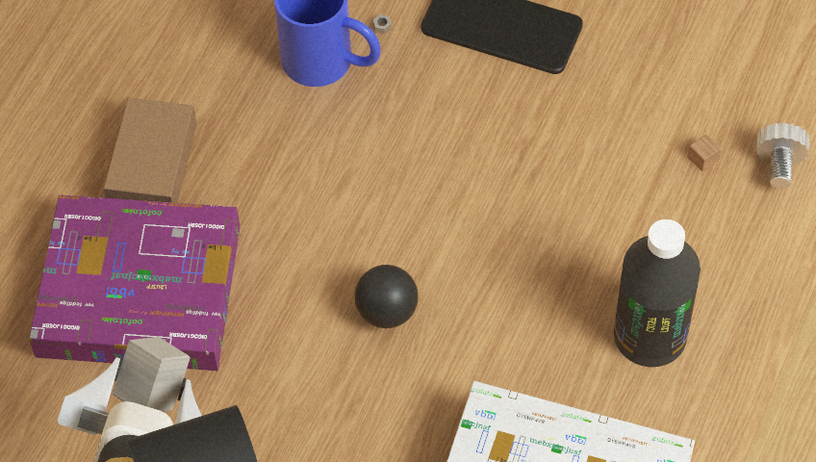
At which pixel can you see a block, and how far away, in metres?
[151, 373], 1.707 metres

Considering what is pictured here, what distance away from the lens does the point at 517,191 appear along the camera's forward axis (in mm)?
2012

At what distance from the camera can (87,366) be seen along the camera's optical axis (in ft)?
6.31

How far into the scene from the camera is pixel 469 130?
2048 mm

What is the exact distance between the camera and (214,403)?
190.2cm

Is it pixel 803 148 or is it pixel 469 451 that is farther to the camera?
pixel 803 148

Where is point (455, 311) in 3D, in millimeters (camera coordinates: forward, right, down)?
(1946, 43, 72)

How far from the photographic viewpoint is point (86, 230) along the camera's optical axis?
1.96 meters

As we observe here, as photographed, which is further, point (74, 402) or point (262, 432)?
point (262, 432)

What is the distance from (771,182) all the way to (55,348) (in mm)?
666

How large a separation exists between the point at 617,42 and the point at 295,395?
485 mm

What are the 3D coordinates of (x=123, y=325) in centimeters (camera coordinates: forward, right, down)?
(190.3, -25.0, 8.3)

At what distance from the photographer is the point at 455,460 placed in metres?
1.81

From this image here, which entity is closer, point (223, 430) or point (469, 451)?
point (223, 430)

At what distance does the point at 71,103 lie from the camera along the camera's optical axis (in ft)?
6.80

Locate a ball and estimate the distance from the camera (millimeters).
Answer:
(386, 296), 1894 millimeters

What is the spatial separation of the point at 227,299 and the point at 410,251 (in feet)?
0.57

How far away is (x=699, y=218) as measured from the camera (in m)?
1.99

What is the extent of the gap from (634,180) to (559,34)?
0.18 meters
